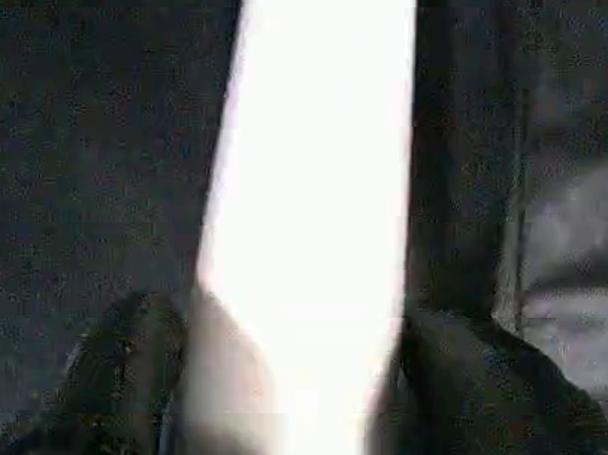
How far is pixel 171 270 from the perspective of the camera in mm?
139

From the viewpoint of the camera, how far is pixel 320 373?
88mm

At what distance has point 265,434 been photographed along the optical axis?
8.4 cm

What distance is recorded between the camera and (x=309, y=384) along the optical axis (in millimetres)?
87

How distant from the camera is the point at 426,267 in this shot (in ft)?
0.465

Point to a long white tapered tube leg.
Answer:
[314, 211]

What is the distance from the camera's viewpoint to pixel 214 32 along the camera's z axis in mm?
157

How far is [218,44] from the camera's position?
0.514 feet
